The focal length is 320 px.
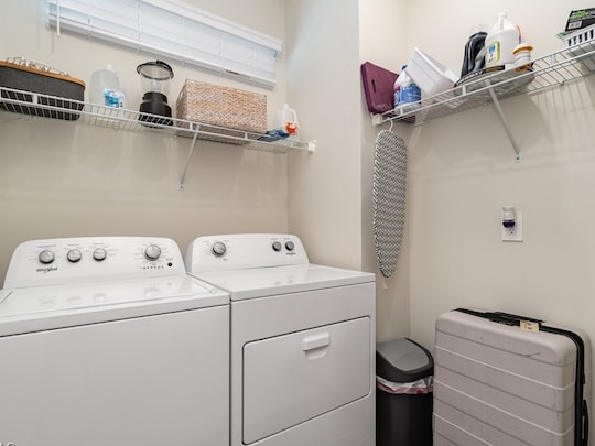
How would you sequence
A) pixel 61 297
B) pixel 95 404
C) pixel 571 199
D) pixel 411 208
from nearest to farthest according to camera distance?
1. pixel 95 404
2. pixel 61 297
3. pixel 571 199
4. pixel 411 208

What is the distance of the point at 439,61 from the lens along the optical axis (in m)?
1.74

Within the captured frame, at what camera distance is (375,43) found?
172 centimetres

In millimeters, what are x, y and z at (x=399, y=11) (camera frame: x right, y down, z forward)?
(584, -1216, 1857)

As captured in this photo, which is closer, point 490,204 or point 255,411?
point 255,411

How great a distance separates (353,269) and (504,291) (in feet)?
2.25

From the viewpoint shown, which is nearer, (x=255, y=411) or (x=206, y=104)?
(x=255, y=411)

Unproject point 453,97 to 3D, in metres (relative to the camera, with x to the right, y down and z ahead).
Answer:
(0.70, -0.56, 1.45)

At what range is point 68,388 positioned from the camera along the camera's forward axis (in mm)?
816

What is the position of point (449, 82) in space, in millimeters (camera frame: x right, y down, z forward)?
(657, -613, 1408)

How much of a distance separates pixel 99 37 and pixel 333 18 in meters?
1.24

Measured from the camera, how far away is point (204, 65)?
6.24 ft

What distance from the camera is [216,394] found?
103 centimetres

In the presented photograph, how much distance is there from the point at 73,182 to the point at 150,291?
0.86m

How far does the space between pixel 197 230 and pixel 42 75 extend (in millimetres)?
988

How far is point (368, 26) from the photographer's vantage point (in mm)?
1682

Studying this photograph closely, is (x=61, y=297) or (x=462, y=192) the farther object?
(x=462, y=192)

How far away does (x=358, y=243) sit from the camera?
1656 millimetres

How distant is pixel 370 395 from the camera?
1.45 meters

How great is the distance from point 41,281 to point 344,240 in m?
1.35

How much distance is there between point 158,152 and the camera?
177 cm

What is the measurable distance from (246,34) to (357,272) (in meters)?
1.64

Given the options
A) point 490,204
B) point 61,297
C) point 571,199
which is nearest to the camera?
point 61,297
